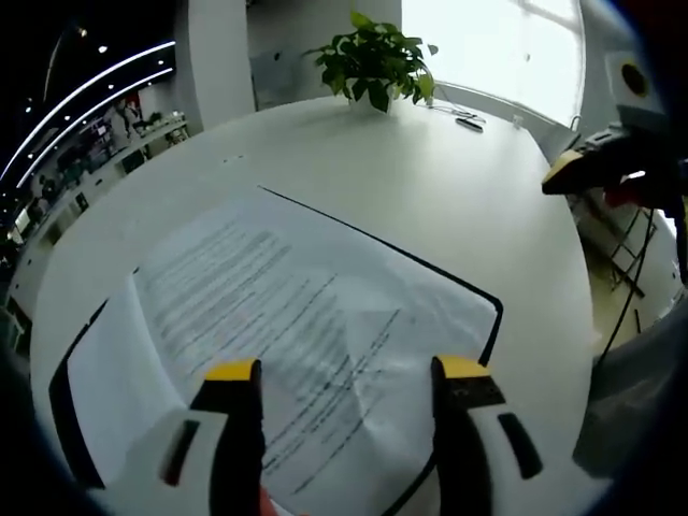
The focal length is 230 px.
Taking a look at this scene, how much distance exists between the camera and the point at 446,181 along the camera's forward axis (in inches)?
11.40

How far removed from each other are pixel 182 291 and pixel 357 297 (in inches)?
5.69

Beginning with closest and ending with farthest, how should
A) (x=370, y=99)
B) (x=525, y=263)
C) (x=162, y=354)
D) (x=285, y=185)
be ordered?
1. (x=162, y=354)
2. (x=525, y=263)
3. (x=285, y=185)
4. (x=370, y=99)

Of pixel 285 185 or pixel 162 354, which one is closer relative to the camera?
pixel 162 354

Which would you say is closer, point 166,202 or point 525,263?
point 525,263

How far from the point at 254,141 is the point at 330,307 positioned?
1.570ft

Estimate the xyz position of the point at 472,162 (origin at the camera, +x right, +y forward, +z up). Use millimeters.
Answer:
(237, 352, 180)

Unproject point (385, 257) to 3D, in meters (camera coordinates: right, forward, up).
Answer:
(0.030, 0.173, 0.001)

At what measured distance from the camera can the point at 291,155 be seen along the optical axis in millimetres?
357

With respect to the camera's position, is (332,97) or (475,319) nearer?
(475,319)

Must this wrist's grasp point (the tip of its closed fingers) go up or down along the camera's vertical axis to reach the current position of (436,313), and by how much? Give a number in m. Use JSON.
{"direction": "up", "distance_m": 0.023}

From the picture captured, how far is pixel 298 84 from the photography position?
221.7cm

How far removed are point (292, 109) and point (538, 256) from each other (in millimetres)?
957

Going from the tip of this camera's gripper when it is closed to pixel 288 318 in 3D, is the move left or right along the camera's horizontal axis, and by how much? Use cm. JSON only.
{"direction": "left", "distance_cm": 4.1}

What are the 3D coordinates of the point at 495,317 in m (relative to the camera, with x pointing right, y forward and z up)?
(0.112, 0.140, -0.045)

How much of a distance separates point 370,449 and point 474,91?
7.613 feet

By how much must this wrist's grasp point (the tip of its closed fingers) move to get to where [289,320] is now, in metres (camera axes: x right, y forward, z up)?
(-0.040, 0.024, 0.018)

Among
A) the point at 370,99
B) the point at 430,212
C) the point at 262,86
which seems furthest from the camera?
the point at 262,86

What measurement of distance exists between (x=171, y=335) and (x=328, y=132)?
482 mm

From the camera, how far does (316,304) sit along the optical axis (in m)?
0.147

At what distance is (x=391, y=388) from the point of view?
0.107 m

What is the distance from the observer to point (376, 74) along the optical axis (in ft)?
1.554

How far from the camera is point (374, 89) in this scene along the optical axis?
1.610 ft

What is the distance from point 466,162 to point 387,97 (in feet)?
1.055

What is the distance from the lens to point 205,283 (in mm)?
159

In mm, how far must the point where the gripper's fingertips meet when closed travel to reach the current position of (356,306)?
40

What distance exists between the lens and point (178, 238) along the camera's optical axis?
0.200 meters
